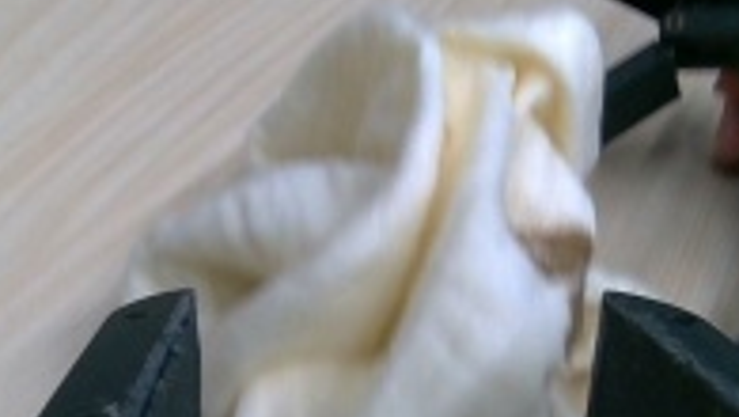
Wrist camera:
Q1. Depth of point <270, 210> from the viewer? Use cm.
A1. 13.3 cm

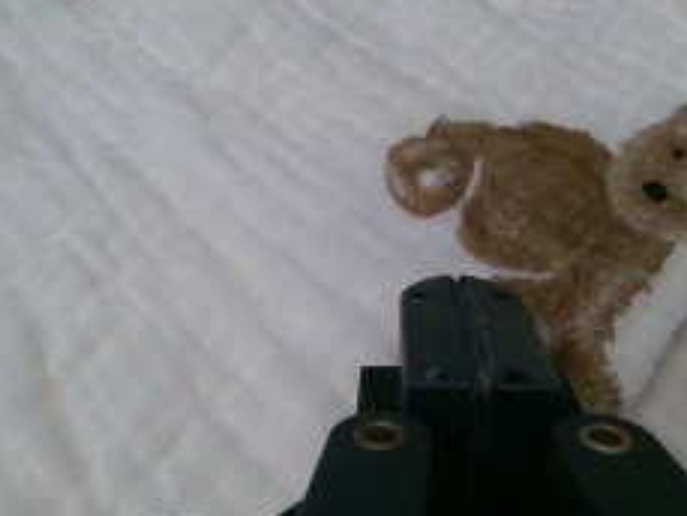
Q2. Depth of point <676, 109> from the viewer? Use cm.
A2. 13.5 cm

